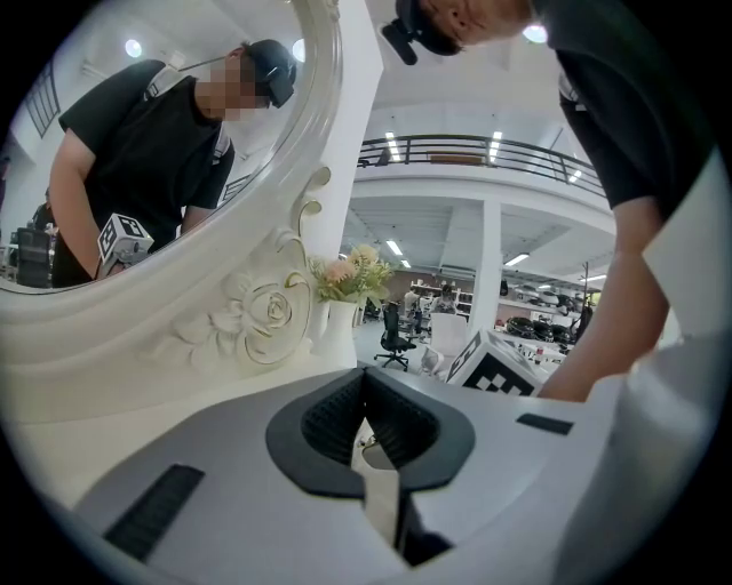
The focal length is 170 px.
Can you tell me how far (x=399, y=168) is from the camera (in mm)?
2094

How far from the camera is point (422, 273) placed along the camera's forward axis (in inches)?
176.51

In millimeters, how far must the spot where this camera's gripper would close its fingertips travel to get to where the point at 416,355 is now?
3661

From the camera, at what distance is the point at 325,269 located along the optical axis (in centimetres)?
31.8

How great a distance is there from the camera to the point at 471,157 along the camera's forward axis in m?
1.981

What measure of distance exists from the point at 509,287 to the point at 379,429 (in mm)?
2941

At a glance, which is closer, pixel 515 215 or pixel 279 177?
pixel 279 177

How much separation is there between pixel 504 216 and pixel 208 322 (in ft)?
10.619

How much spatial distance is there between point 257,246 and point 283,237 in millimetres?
38

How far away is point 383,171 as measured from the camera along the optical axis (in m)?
2.176

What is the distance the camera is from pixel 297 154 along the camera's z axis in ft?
0.610

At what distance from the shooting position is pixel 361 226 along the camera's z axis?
3671mm

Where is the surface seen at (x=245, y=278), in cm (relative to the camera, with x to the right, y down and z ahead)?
(-13.2, -1.2, 16.9)

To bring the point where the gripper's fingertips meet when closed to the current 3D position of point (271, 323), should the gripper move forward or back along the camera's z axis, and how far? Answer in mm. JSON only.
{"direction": "forward", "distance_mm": 82}

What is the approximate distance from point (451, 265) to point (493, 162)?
2.600 metres

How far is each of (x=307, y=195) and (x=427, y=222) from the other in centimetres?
321.8

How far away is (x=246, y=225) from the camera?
0.150 meters

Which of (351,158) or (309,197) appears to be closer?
(309,197)

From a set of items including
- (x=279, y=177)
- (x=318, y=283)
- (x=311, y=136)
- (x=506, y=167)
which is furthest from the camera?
(x=506, y=167)

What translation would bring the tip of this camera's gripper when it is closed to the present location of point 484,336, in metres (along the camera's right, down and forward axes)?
(0.095, -0.013, 0.018)

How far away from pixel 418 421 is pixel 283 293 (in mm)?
219

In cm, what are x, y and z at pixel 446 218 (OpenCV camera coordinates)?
(140.7, -121.3, 266.9)

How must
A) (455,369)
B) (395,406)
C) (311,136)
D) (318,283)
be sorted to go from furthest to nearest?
(318,283) → (311,136) → (455,369) → (395,406)

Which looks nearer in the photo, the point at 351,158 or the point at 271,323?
the point at 271,323

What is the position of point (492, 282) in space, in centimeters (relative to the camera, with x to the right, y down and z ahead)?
(144.9, -7.5, 169.2)

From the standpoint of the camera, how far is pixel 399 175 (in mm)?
2082

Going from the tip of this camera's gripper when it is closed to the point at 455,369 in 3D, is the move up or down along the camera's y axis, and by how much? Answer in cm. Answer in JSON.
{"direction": "down", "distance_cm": 2.1}
